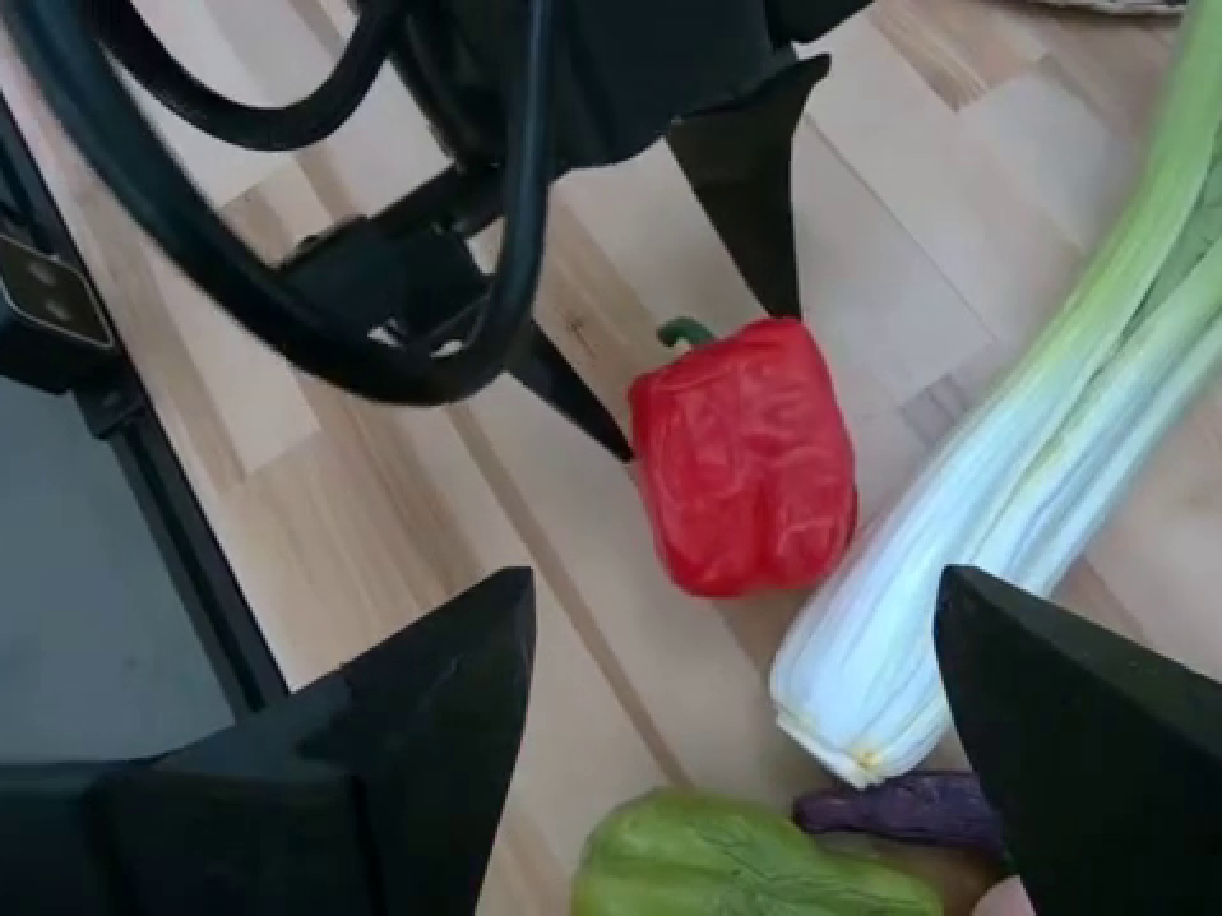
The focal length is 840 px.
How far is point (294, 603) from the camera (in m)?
0.300
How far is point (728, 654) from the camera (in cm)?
27.7
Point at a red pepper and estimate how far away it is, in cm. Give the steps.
Location: (746, 465)
Edge pixels: (732, 338), (757, 589)
Apparent size = √((757 − 732)² + (589 − 338)²) = 252 px
Real size ≈ 7.0 cm
Distance from the camera = focal length × real size ÷ apparent size = 840 × 7.0 ÷ 252 = 23.3 cm
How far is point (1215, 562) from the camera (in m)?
0.264
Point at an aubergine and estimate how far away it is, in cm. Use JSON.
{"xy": [927, 810], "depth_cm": 23.8}
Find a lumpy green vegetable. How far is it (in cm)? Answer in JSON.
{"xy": [695, 853], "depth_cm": 22.3}
